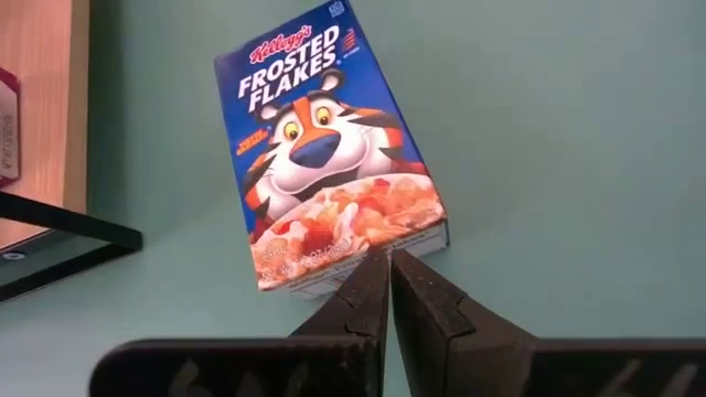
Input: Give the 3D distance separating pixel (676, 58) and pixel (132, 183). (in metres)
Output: About 0.291 metres.
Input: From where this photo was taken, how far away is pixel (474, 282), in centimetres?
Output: Close to 15.2 centimetres.
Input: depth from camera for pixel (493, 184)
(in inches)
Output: Estimated at 6.4 inches.
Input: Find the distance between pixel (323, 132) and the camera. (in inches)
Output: I'd say 5.4 inches.
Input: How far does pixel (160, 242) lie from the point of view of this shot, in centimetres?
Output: Roughly 19.7 centimetres.
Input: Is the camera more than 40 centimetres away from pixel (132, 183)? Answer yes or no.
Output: No.
